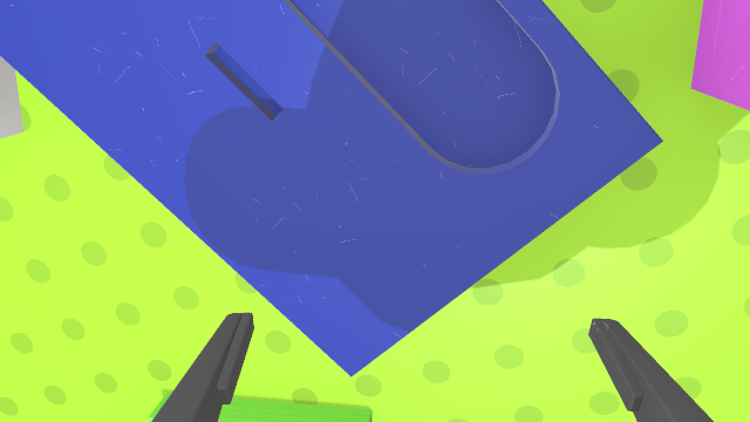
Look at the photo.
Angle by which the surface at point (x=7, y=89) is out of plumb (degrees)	0
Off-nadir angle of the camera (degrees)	23
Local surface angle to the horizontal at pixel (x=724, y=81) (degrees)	90
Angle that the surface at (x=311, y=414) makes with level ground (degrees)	90
